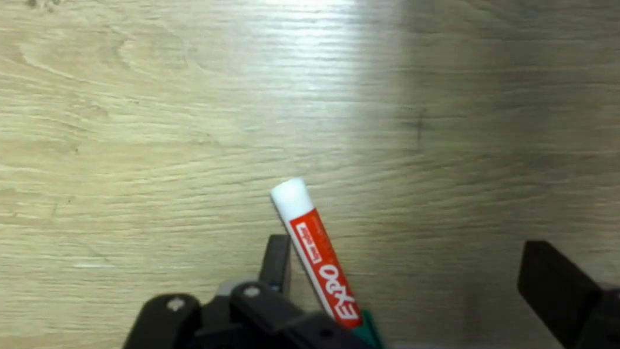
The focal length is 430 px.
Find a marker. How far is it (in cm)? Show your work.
Location: (290, 197)
Endpoints: (309, 277), (338, 262)
Span in the image = √((338 − 309)² + (277 − 262)²) = 33 px
Real span ≈ 1.8 cm
Distance = focal length × real span ÷ span in the image = 430 × 1.8 ÷ 33 = 23.5 cm
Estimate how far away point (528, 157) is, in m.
0.224
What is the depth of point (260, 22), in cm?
21.5
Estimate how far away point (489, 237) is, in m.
0.231
